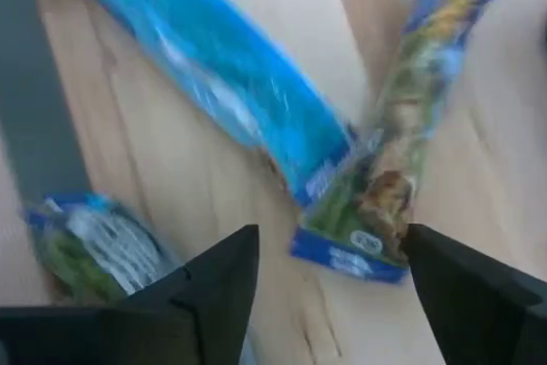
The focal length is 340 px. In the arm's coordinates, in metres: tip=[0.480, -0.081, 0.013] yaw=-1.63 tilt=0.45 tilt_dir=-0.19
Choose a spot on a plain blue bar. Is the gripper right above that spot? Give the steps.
Plain blue bar: pixel (228, 79)
Going straight down, the gripper lands at: (335, 237)
Offset right in the image ≈ -0.036 m
Offset up in the image ≈ 0.052 m
Image right, in the arm's axes = (cos(yaw), sin(yaw)) = (cos(-1.63), sin(-1.63)) = (-0.059, -0.998)
Image up, in the arm's axes = (-sin(yaw), cos(yaw)) = (0.998, -0.059)
Move = offset right * image right + offset up * image up = -0.036 * (-0.059, -0.998) + 0.052 * (0.998, -0.059) = (0.054, 0.033) m
New position = tip + move = (0.480, -0.081) + (0.054, 0.033) = (0.534, -0.048) m
Length of the move = sqrt(0.054^2 + 0.033^2) = 0.063 m
Lined up (within 0.02 m)? 0.063 >= 0.02, so no
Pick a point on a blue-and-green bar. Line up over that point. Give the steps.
Blue-and-green bar: pixel (378, 193)
Going straight down, the gripper lands at: (335, 237)
Offset right in the image ≈ 0.012 m
Offset up in the image ≈ 0.014 m
Image right, in the arm's axes = (cos(yaw), sin(yaw)) = (cos(-1.63), sin(-1.63)) = (-0.059, -0.998)
Image up, in the arm's axes = (-sin(yaw), cos(yaw)) = (0.998, -0.059)
Move = offset right * image right + offset up * image up = 0.012 * (-0.059, -0.998) + 0.014 * (0.998, -0.059) = (0.013, -0.013) m
New position = tip + move = (0.480, -0.081) + (0.013, -0.013) = (0.493, -0.094) m
Length of the move = sqrt(0.013^2 + (-0.013)^2) = 0.018 m
Already lined up (within 0.02 m)? 0.018 < 0.02, so yes
